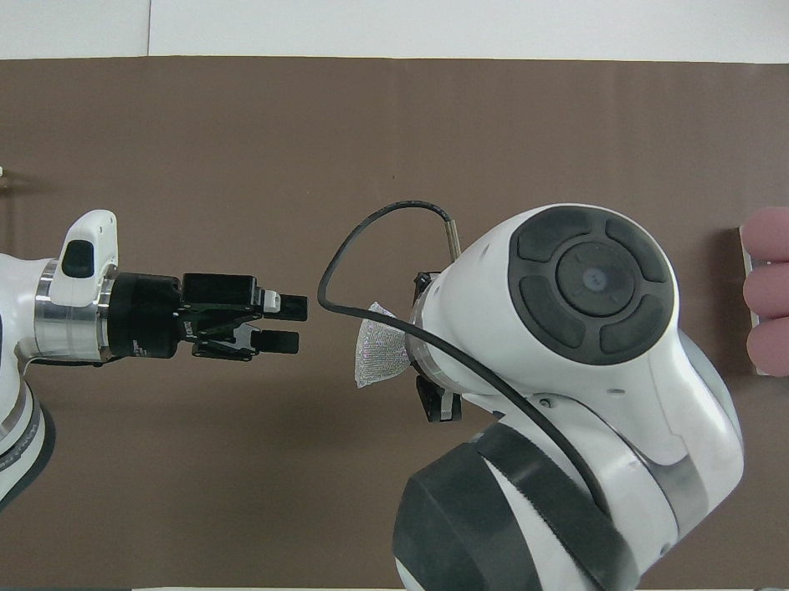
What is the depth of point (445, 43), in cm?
90.9
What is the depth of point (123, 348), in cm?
48.7
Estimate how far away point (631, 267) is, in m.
0.233
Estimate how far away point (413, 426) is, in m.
0.838
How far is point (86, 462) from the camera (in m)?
0.823
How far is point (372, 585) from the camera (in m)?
0.813
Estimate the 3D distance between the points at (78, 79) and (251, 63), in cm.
27.1
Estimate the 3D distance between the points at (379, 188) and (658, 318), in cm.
68.7
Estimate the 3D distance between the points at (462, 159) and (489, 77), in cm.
13.8
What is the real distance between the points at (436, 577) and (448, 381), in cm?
13.1
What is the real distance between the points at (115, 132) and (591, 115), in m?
0.736
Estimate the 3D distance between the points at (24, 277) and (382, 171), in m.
0.539
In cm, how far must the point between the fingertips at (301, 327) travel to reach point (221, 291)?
10.0
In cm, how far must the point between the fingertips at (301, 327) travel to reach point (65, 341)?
19.6
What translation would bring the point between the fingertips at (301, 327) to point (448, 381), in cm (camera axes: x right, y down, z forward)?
11.9, 2.5, -18.7
